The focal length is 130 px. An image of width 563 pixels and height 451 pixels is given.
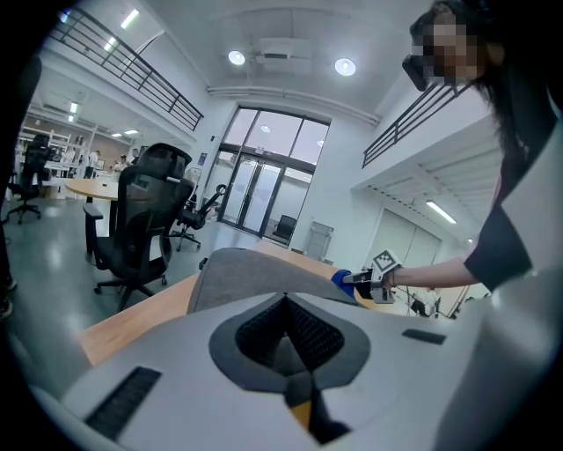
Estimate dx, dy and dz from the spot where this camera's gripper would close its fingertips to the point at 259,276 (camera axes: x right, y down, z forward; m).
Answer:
(-0.043, 0.021, 0.081)

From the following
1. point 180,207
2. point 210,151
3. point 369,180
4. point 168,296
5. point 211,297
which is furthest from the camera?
point 210,151

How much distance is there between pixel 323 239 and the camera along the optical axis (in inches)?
143.32

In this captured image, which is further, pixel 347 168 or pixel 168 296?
pixel 347 168

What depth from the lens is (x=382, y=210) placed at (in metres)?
3.52

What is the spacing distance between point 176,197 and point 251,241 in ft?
9.60

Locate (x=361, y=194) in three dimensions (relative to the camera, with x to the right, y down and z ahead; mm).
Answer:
(2319, -953, 3561)

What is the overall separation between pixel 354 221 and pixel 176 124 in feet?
20.91

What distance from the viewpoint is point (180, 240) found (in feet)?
5.88

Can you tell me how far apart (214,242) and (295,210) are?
8.210 ft

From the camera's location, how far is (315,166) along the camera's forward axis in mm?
3906

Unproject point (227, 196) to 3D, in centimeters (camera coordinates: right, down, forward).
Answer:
(-192.3, -101.1, 430.3)

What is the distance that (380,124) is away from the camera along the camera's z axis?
288.3cm

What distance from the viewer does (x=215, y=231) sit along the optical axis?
10.609ft

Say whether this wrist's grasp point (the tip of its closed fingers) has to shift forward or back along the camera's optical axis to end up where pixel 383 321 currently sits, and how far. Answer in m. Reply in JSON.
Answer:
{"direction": "back", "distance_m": 0.054}

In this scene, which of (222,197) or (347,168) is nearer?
(347,168)

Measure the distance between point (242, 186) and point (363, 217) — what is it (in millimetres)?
3955

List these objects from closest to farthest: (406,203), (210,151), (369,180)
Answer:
(369,180) → (406,203) → (210,151)

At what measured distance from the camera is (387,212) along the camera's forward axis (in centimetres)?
358.9

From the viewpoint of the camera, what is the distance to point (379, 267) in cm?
34.1

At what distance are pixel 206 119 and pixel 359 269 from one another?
7654 mm

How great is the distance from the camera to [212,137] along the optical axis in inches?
154.61

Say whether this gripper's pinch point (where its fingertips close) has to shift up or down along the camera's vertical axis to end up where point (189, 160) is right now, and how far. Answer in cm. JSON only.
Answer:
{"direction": "up", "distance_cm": 47.1}

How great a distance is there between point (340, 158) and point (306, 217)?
81.10 inches

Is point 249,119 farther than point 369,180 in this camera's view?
Yes

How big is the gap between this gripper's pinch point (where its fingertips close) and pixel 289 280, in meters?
0.09

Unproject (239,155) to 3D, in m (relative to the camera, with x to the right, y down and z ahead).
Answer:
(-1.518, -2.455, 4.169)
